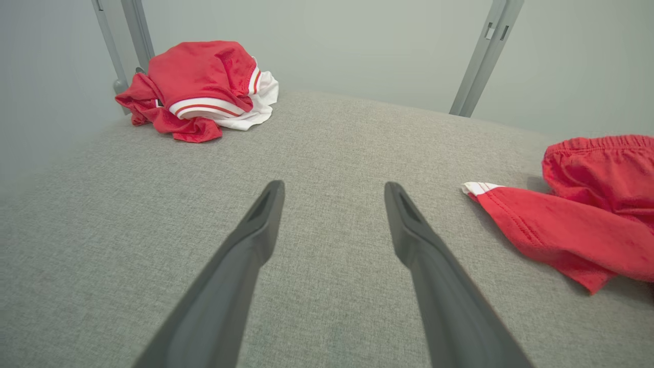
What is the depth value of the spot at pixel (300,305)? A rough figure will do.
17 cm

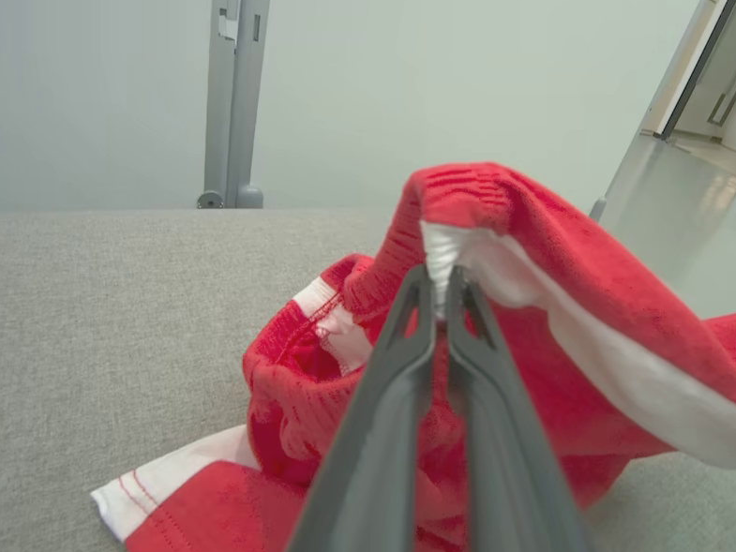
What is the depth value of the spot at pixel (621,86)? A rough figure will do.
100 cm

